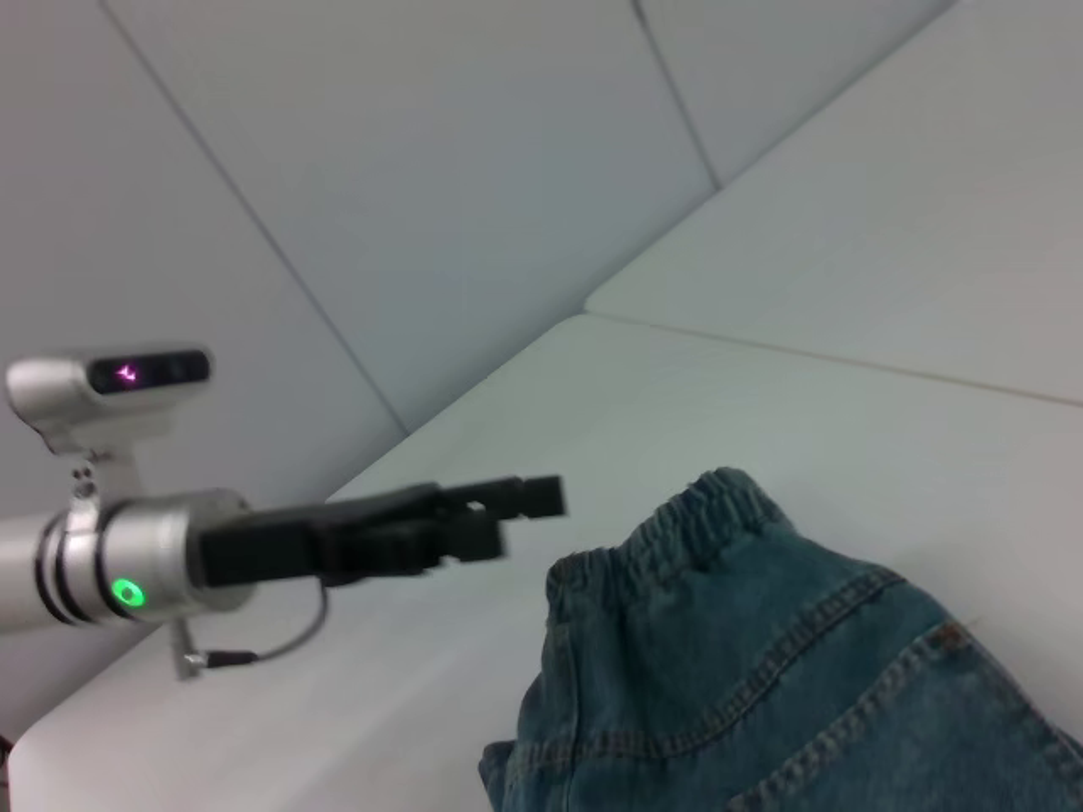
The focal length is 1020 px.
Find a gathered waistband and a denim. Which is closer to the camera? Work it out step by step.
Gathered waistband: at (686, 533), depth ≈ 46.5 cm
Denim: at (735, 667), depth ≈ 41.7 cm
Compare the depths: 41.7 < 46.5
Answer: denim
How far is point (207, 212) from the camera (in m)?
0.80
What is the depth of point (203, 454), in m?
0.84
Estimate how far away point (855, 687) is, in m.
0.38
